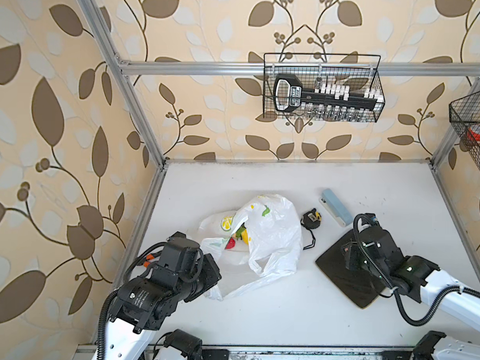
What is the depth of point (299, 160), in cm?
126.1
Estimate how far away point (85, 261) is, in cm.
81.6
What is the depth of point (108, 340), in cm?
43.7
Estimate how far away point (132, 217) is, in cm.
106.7
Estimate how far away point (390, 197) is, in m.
1.113
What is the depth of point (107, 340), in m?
0.439
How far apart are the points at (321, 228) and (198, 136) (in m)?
0.614
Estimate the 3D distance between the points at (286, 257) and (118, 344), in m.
0.448
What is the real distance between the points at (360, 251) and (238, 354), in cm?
42.8
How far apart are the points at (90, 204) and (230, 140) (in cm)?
54.6
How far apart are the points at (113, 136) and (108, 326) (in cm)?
64.6
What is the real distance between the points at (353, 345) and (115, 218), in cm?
83.3
